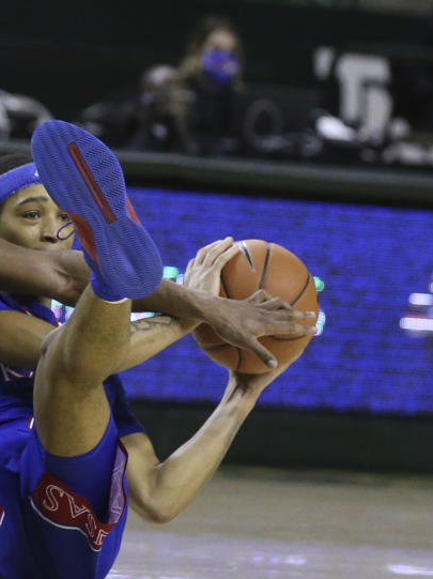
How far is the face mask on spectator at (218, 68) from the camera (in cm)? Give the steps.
Endpoints: (201, 65), (239, 65)
True size ≈ 24.6 cm
Size in the image = 239 - 201 = 38 px
Focal length ≈ 2750 px
Distance from the camera = focal length * true size / size in the image = 2750 * 24.6 / 38 = 1780.3 cm
